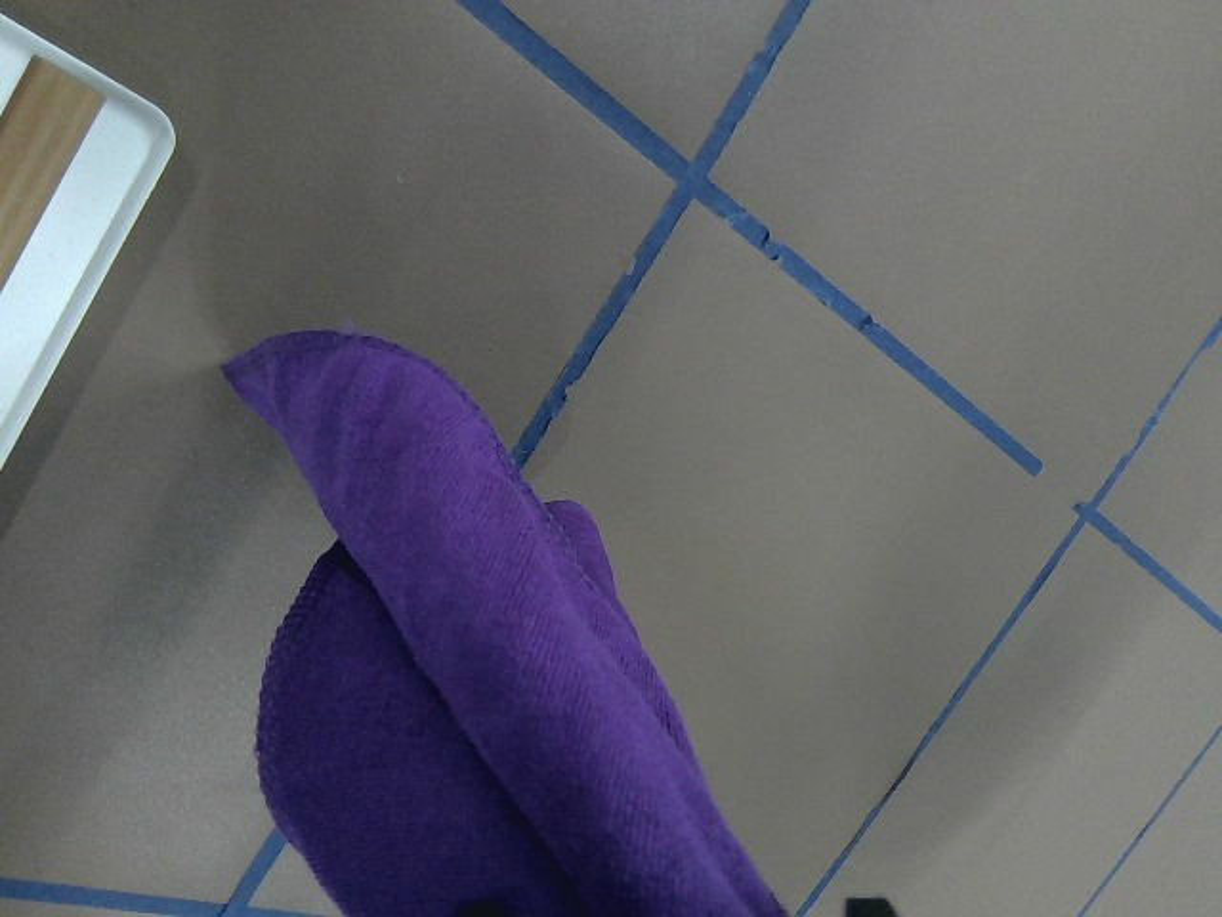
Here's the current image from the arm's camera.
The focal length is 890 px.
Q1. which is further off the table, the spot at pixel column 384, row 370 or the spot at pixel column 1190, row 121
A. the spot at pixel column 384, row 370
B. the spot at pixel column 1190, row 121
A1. A. the spot at pixel column 384, row 370

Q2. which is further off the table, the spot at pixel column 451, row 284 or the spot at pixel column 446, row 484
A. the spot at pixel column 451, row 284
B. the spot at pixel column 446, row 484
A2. B. the spot at pixel column 446, row 484

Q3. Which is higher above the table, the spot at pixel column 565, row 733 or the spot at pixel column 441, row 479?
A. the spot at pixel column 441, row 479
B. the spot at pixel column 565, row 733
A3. B. the spot at pixel column 565, row 733

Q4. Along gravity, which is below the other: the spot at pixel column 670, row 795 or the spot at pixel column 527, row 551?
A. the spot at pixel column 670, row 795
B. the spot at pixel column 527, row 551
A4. B. the spot at pixel column 527, row 551

